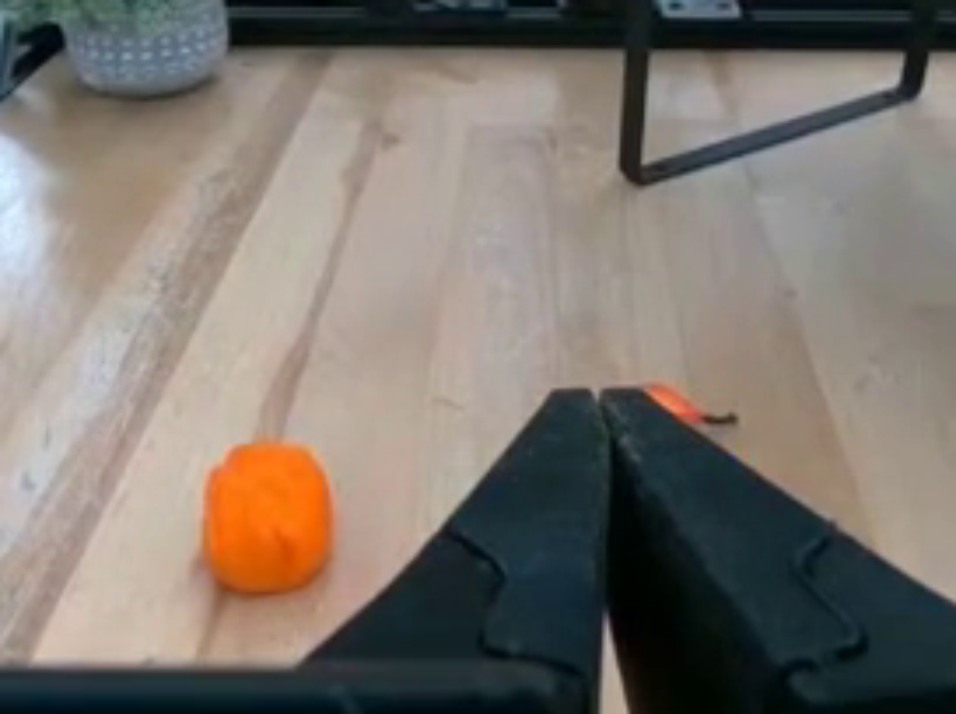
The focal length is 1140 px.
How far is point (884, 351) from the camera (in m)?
0.421
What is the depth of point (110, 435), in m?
0.385
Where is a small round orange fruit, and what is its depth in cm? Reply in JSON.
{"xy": [271, 519], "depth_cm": 31.0}
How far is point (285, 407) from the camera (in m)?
0.397
